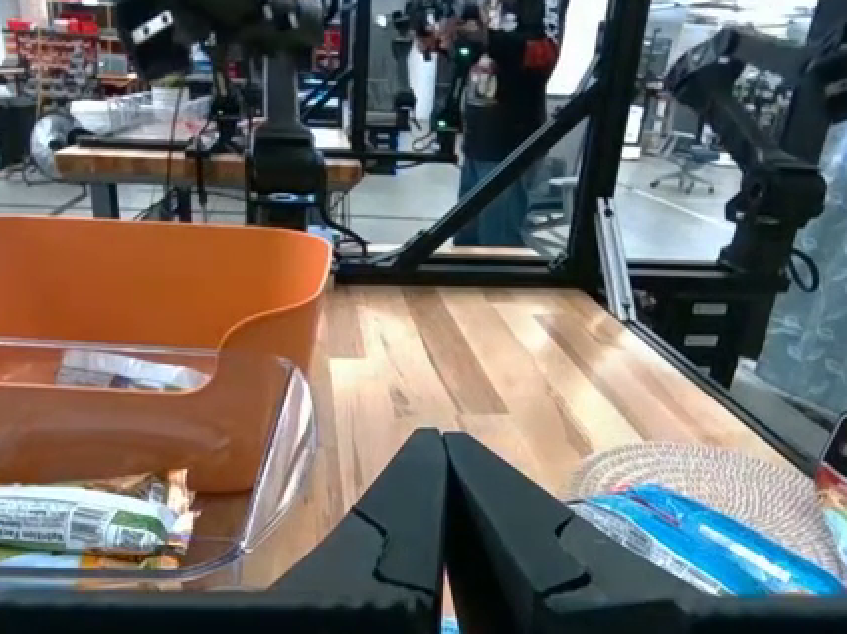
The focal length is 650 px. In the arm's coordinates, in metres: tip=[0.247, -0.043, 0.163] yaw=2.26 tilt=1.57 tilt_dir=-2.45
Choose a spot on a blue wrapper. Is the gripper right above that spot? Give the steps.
Blue wrapper: pixel (788, 575)
Going straight down, the gripper lands: below the image
Error right in the image ≈ 0.180 m
Error up in the image ≈ 0.147 m
Image right, in the arm's axes = (cos(yaw), sin(yaw)) = (cos(2.26), sin(2.26)) = (-0.636, 0.772)
Image up, in the arm's axes = (-sin(yaw), cos(yaw)) = (-0.772, -0.636)
Move = error right × image right + error up × image up = 0.180 × (-0.636, 0.772) + 0.147 × (-0.772, -0.636) = (-0.228, 0.045) m
Goal = tip + move = (0.247, -0.043) + (-0.228, 0.045) = (0.019, 0.002) m
Length of the move = √((-0.228)² + 0.045²) = 0.232 m
Lined up (within 0.02 m)? 0.232 ≥ 0.02, so no
